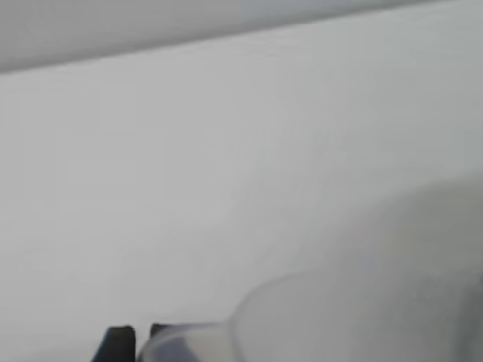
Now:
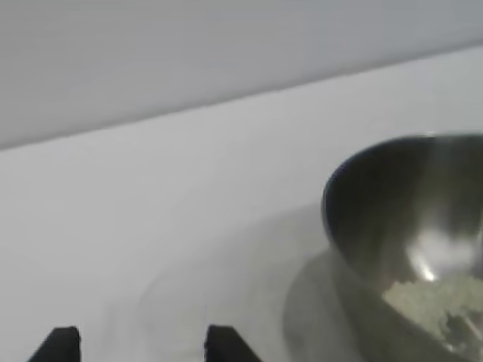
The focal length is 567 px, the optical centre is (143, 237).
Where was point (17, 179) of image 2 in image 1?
[17, 127]
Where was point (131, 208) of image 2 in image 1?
[187, 183]
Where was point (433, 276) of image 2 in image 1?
out of view
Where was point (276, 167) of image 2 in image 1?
[402, 129]
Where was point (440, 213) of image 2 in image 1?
out of view
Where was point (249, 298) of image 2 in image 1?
[393, 351]
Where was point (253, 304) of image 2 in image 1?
out of view
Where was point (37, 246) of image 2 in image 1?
[45, 235]
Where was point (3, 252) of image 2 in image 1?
out of view
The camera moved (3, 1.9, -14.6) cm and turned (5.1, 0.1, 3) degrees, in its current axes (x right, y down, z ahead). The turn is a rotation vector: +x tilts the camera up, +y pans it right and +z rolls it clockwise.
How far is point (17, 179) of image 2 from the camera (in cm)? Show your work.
In image 1: (17, 127)
Lens distortion: small
Corrected for the turn = (17, 127) rotated by (-5.1, -0.1, -3) degrees = (13, 185)
Disparity in y = 185 - 179 = 6 px, too small to triangulate
Depth by eye ~ 48.4 cm
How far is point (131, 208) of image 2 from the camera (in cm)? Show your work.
In image 1: (187, 183)
Lens distortion: small
Corrected for the turn = (187, 183) rotated by (-5.1, -0.1, -3) degrees = (184, 231)
Disparity in x = 184 - 131 = 53 px
Pixels from centre = 184 - 143 = 41 px
Depth = (focal length * move right - pixels from centre * move ahead) / disparity = (567 * 3 - 41 * (-14.6)) / 53 = (1701 - (-598.6)) / 53 = 2299.6 / 53 = 43.4 cm
